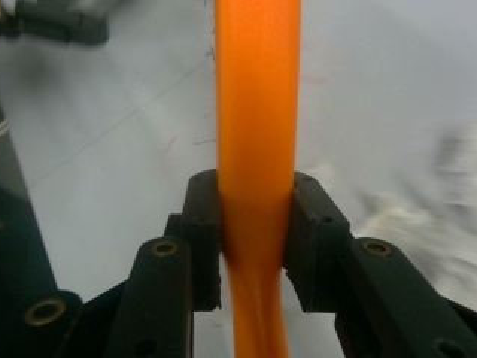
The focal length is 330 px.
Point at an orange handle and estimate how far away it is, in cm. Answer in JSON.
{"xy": [255, 23], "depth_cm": 7.8}
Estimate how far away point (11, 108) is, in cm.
27.6
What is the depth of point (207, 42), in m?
0.234
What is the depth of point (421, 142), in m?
0.176
